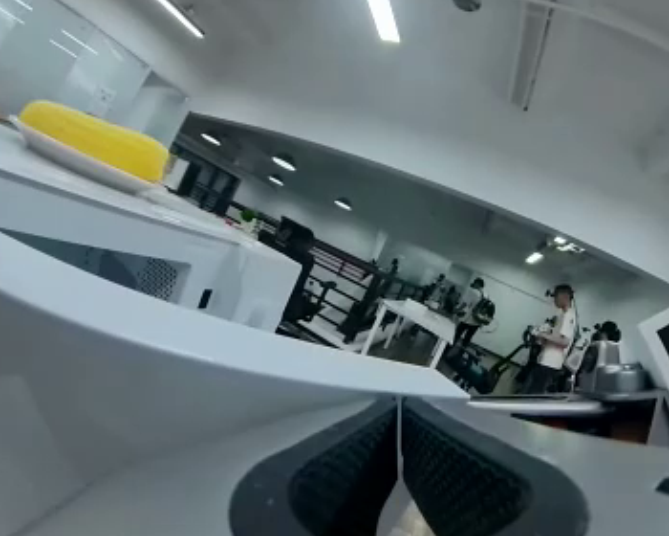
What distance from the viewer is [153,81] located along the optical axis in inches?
158.66

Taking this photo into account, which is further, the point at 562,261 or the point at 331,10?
the point at 562,261

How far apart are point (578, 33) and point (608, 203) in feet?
5.715

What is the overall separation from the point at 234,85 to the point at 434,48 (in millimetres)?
3241

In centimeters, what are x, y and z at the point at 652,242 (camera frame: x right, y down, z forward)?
(327.3, -25.4, 188.4)

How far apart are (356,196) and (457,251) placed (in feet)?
6.166

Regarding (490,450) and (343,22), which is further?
(343,22)

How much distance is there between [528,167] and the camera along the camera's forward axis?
2503 millimetres

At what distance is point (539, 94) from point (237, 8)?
4.339 m

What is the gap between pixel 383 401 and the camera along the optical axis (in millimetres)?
105

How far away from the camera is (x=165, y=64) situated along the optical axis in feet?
12.824

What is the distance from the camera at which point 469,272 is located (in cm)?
414.5

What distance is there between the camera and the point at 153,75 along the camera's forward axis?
394.3cm

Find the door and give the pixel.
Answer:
(75, 290)

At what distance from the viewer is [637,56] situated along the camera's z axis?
1180 millimetres

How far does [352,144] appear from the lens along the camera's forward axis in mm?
3364

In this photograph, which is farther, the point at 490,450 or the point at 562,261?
the point at 562,261

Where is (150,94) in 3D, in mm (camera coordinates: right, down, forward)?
(-3159, -2764, 4102)
